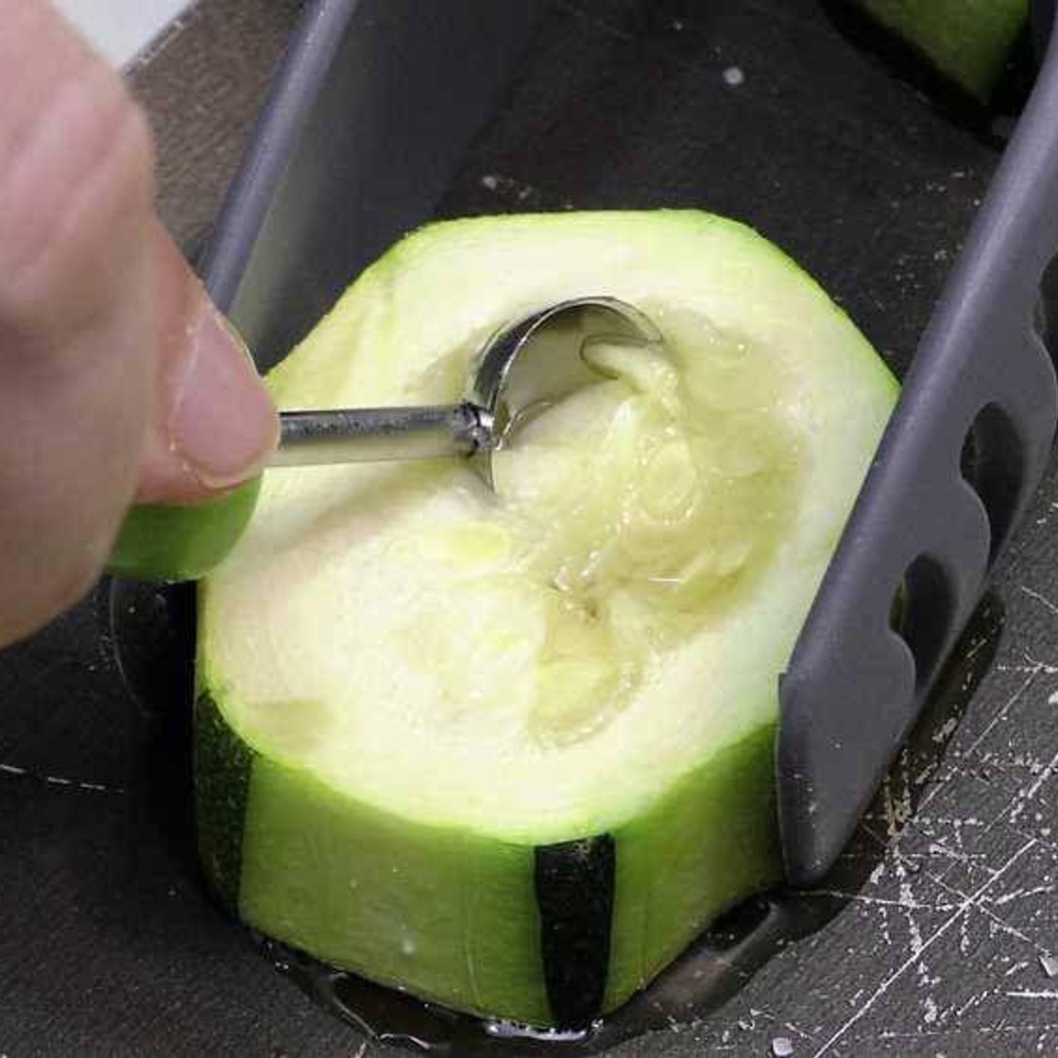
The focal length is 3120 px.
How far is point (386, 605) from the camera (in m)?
0.255
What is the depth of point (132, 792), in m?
0.276
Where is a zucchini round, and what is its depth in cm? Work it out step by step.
Location: (534, 618)
Edge pixels: (367, 970), (721, 218)
Size in the image = √((721 - 367)² + (970 - 218)²) = 831 px
Actual size ≈ 6.8 cm
Depth = focal length × actual size / size in the image = 3120 × 6.8 / 831 = 25.5 cm
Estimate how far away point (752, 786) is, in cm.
25.2
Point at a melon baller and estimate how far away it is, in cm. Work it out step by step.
Location: (490, 396)
Edge pixels: (269, 465), (650, 321)
Size in the image = √((650 - 269)² + (465 - 321)²) = 407 px
Actual size ≈ 3.4 cm
Depth = focal length × actual size / size in the image = 3120 × 3.4 / 407 = 26.1 cm
